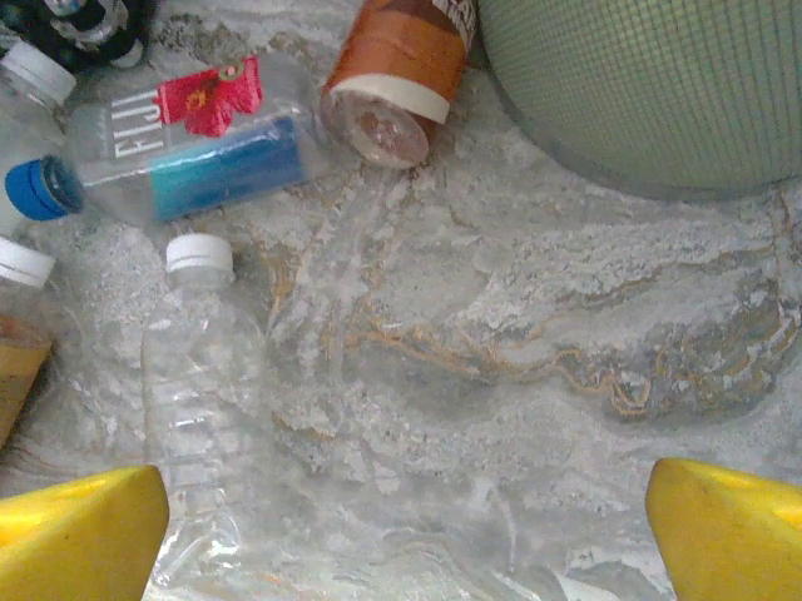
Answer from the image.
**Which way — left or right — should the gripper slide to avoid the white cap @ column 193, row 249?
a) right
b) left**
a

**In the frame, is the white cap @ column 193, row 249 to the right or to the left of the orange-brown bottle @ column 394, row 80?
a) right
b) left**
b

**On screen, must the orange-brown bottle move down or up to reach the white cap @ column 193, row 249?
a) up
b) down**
b

